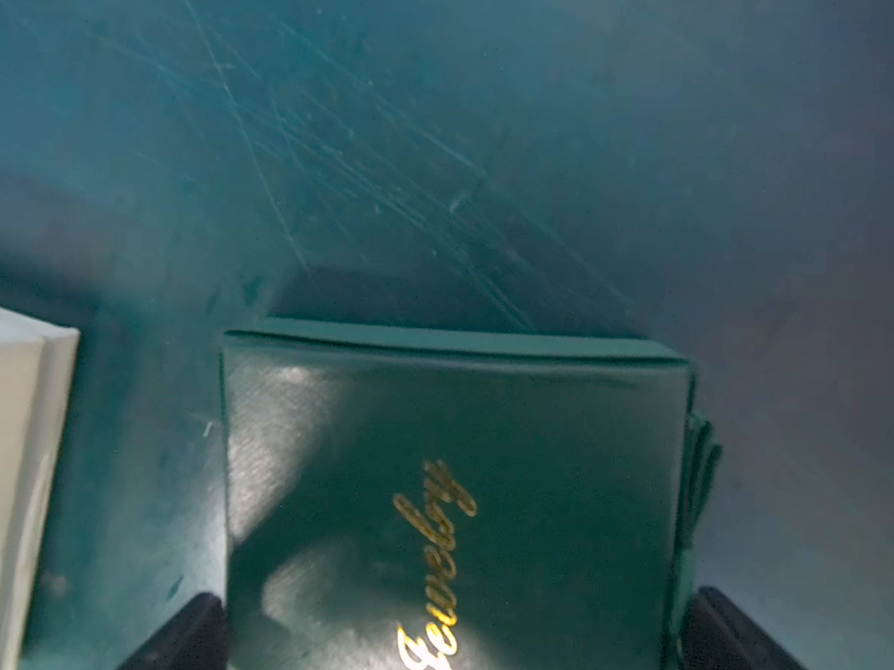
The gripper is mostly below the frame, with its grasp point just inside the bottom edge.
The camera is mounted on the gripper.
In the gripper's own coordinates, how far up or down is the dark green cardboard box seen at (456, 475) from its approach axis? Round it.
up 4 centimetres

